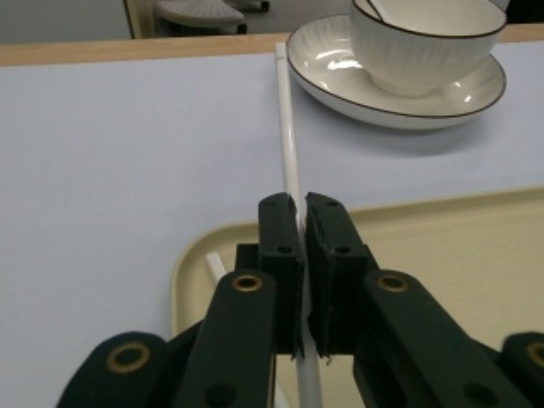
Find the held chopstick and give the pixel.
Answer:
(289, 145)

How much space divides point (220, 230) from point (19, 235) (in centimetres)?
11.5

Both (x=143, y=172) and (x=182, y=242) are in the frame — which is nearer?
(x=182, y=242)

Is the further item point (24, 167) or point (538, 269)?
point (24, 167)

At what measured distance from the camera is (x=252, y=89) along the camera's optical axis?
12.70 inches

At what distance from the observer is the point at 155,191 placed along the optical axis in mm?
232

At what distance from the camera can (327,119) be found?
11.71 inches

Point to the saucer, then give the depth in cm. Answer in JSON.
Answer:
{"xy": [342, 80], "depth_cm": 32.6}

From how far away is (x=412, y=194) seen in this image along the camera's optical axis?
244mm

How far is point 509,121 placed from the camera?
31.1cm

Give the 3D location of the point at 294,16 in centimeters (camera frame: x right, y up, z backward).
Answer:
(11.9, 97.9, -191.3)

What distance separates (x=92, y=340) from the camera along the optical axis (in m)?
0.165

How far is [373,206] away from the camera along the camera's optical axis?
0.214 metres

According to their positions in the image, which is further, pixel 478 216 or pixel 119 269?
pixel 478 216

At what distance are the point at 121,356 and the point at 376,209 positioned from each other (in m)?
0.180

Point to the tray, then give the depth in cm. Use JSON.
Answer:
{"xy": [495, 255], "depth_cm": 21.1}

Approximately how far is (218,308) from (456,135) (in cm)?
28.7

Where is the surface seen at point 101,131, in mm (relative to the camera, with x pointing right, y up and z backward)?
(-128, 54, -271)

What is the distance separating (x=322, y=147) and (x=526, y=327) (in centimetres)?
16.2

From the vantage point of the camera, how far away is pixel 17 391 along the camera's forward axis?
0.486ft
